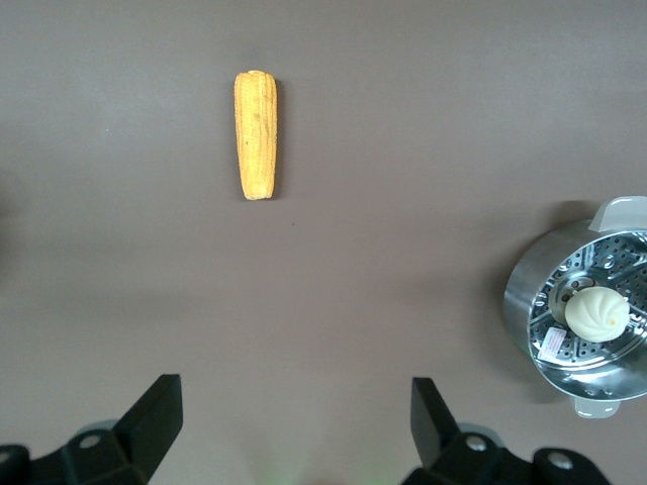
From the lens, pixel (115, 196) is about 54.0 cm away.
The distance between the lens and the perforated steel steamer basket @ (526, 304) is 50.5 cm.
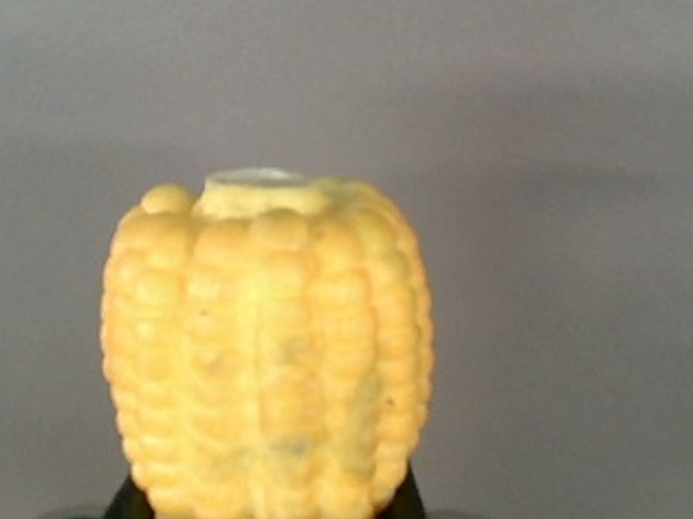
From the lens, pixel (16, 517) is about 28.3 cm away.
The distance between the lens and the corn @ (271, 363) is 11.1 cm.
